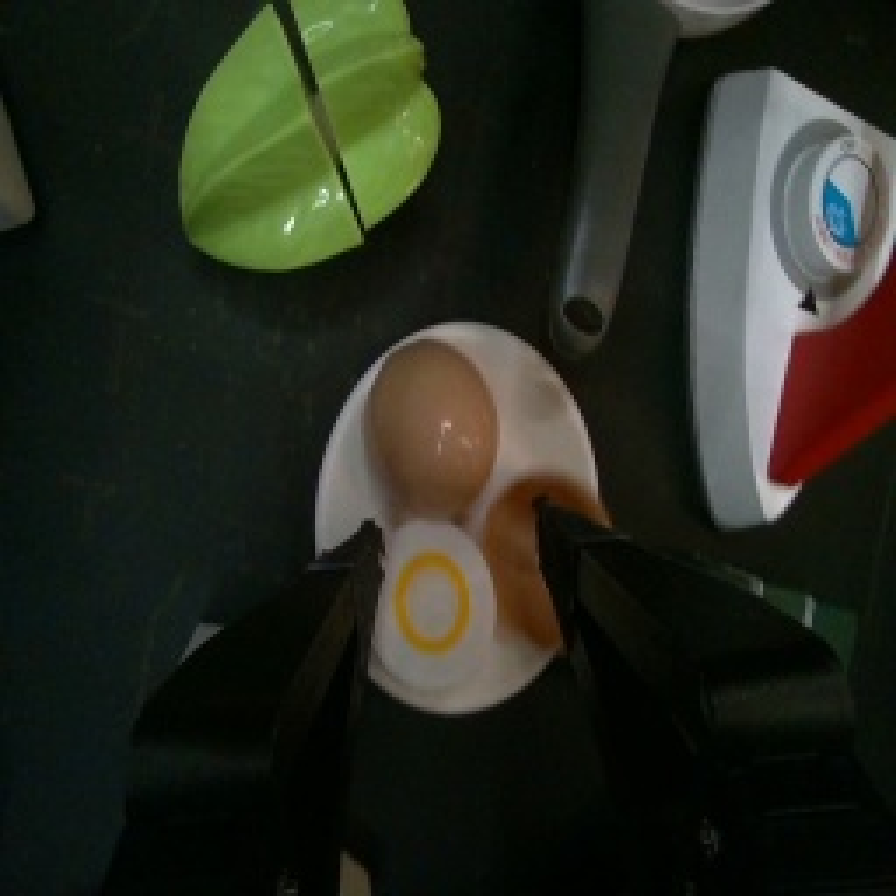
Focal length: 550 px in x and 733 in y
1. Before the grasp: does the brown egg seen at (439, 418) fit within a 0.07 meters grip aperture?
Yes
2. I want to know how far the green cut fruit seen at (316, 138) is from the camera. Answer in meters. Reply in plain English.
It's about 0.140 meters away.
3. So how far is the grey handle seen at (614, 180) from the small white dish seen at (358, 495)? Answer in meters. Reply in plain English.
Estimated: 0.108 meters.
